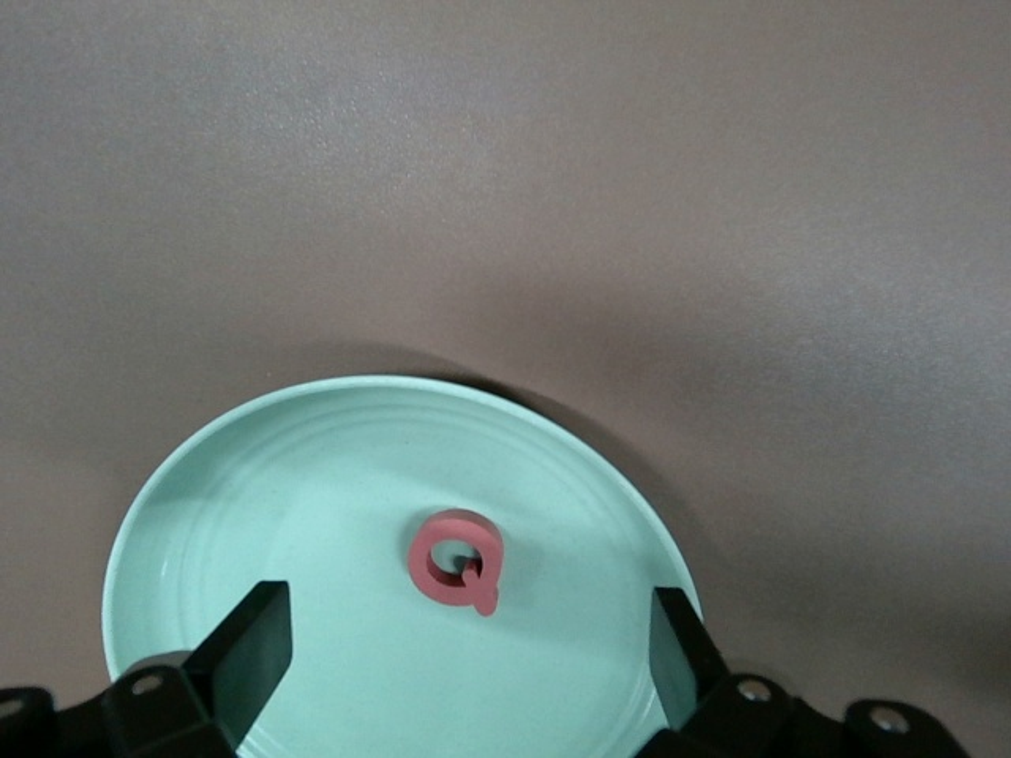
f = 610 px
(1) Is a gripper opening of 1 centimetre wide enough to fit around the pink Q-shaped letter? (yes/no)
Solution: no
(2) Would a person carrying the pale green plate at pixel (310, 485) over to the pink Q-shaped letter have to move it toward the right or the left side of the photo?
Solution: right
